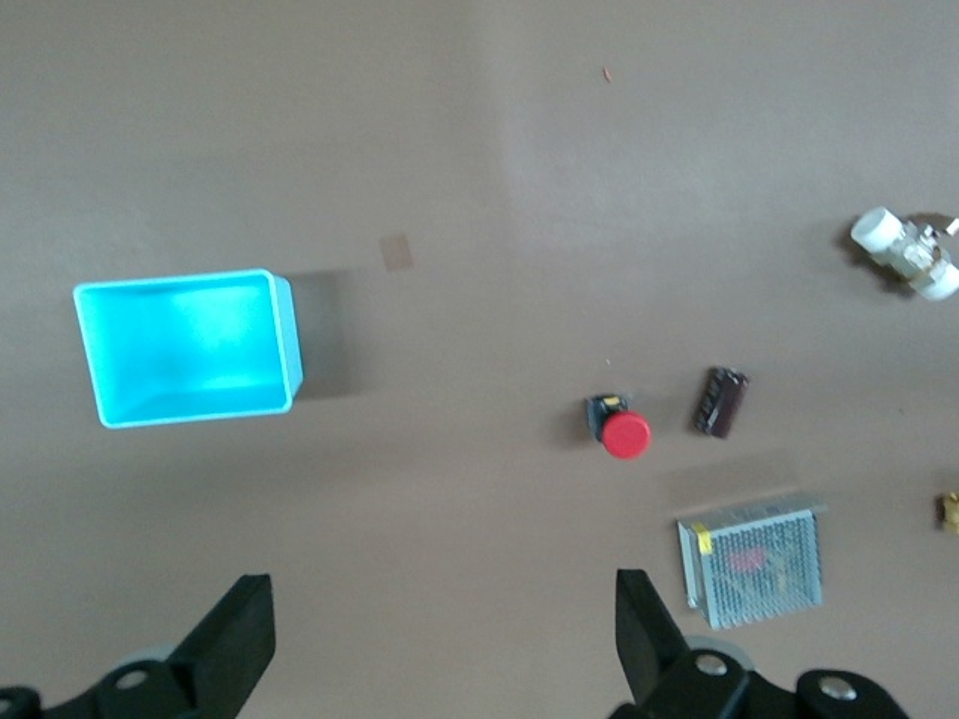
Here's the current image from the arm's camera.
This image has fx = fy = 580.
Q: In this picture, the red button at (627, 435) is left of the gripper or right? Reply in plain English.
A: For alignment with the red button at (627, 435), the direction of travel is right.
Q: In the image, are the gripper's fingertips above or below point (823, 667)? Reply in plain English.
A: In the image, the gripper's fingertips are above point (823, 667).
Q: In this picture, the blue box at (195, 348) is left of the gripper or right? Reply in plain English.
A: For alignment with the blue box at (195, 348), the direction of travel is left.
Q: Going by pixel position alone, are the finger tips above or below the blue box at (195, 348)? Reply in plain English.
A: The finger tips appear below the blue box at (195, 348) in the picture.
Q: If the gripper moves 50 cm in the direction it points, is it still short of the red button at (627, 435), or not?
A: no
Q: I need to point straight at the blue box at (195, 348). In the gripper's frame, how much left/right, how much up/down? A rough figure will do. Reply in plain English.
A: To center the blue box at (195, 348) on the tool axis, the gripper moves 24 cm to the left and 5 cm up.
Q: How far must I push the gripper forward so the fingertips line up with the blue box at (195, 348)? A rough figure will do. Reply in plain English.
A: The approach depth from the fingertips to the blue box at (195, 348) is about 34 cm.
